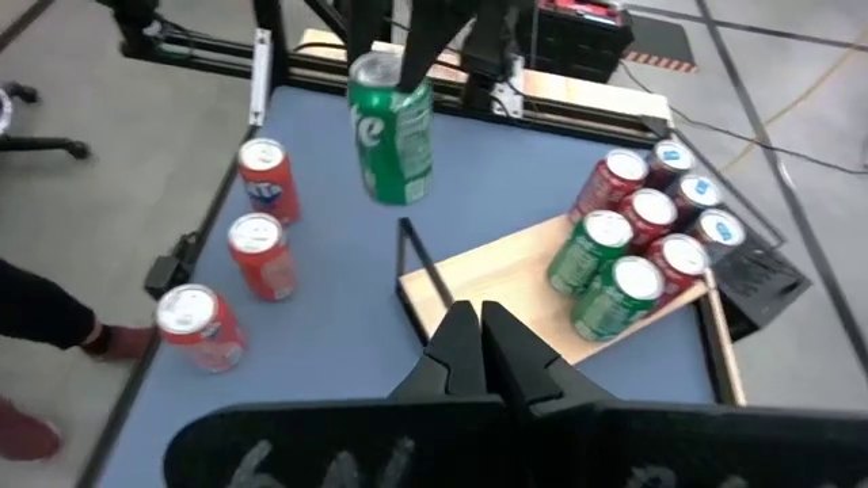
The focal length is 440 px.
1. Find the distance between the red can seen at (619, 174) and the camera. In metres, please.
0.560
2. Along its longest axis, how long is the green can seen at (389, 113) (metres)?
0.122
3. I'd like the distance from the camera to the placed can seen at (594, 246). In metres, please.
0.494
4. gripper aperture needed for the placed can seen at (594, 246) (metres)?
0.050
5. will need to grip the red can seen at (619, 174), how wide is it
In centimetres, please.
5.2
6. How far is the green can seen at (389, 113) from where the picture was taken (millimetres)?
324
